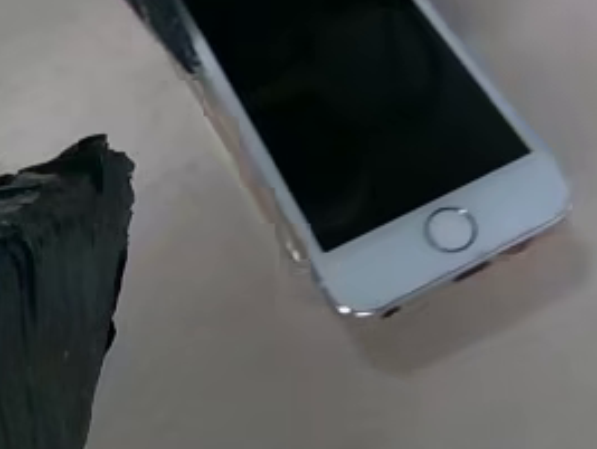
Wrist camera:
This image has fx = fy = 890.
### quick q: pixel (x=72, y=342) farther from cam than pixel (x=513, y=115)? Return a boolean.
false

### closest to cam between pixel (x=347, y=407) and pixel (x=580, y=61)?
pixel (x=347, y=407)

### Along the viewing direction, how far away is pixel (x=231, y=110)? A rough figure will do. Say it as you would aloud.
twenty centimetres

